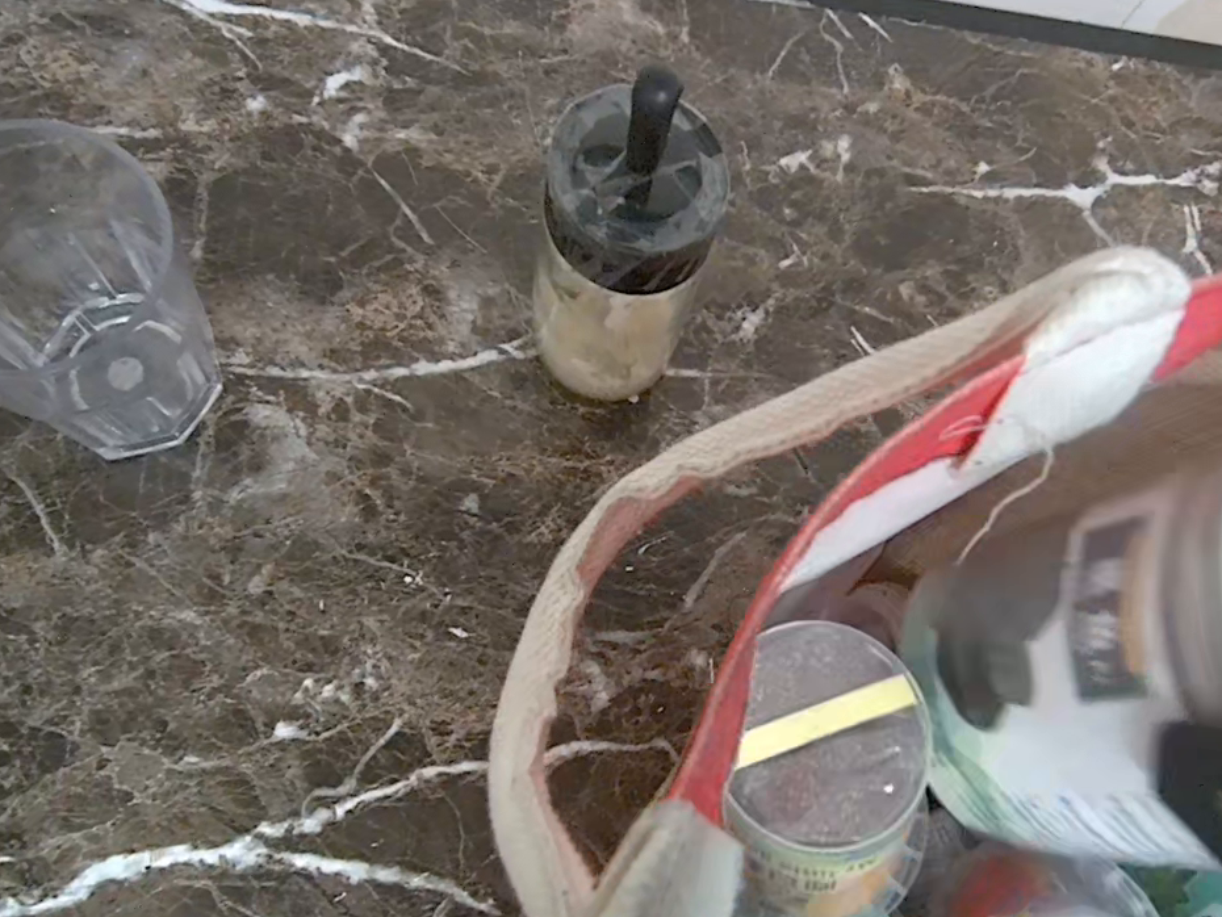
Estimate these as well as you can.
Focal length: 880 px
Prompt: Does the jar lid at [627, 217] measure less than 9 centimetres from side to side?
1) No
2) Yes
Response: 2

